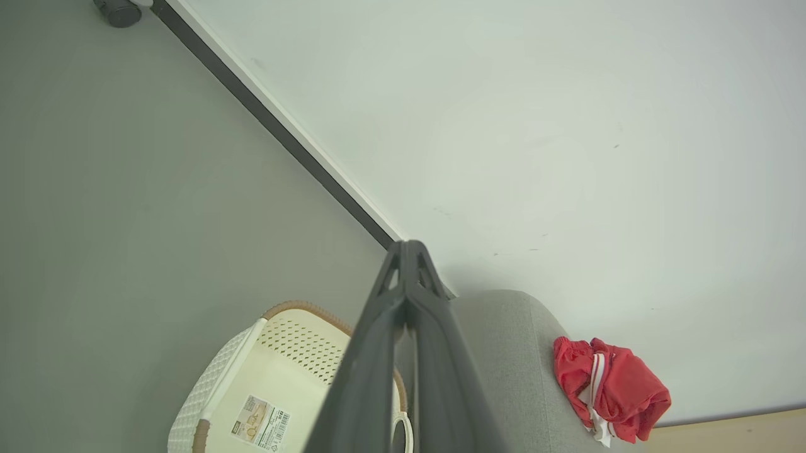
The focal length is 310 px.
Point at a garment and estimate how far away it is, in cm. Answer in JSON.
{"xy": [631, 395], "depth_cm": 49.0}
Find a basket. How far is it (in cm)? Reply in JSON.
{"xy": [255, 398], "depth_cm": 47.2}
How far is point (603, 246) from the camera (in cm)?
74.6
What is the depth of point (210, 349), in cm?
44.6
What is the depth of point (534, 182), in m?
0.668
